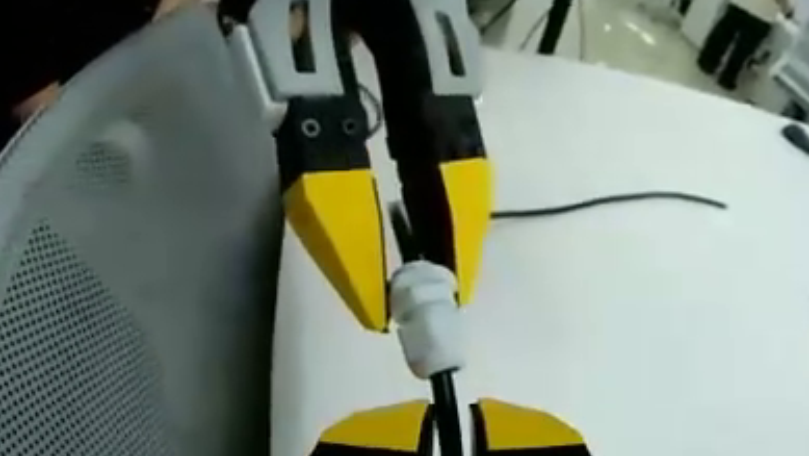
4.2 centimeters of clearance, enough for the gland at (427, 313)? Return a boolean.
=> true
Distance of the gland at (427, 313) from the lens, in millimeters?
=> I'd say 117 millimeters.
